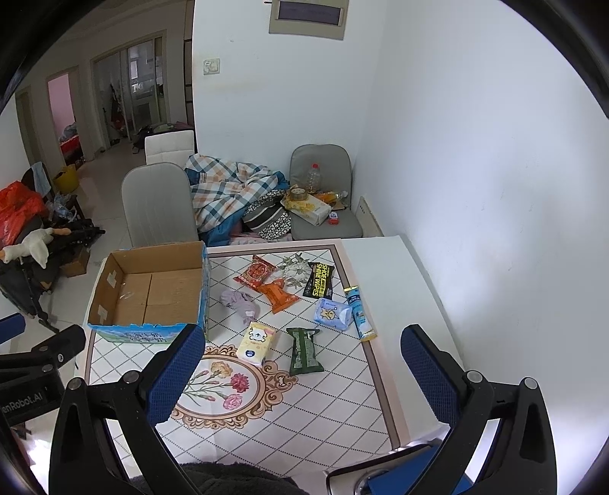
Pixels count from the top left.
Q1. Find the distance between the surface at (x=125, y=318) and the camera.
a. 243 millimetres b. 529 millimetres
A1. b.

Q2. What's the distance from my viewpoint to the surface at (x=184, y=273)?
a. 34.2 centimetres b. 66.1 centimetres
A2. b.

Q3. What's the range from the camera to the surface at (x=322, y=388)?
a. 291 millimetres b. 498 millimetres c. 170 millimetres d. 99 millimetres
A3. b.

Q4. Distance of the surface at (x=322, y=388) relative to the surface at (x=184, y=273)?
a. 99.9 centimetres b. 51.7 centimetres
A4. b.

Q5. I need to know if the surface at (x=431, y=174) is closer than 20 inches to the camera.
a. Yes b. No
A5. b.

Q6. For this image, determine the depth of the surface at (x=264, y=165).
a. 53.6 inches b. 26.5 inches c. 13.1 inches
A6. a.

